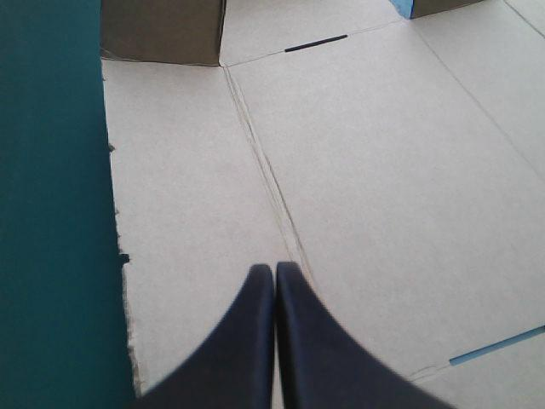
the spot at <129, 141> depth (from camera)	13 inches.
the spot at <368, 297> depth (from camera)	10 inches.
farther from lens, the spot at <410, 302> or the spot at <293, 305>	The spot at <410, 302>.
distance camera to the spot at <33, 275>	11 inches.
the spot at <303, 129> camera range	13 inches.
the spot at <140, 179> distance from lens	12 inches.
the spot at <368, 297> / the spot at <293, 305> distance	6 inches.
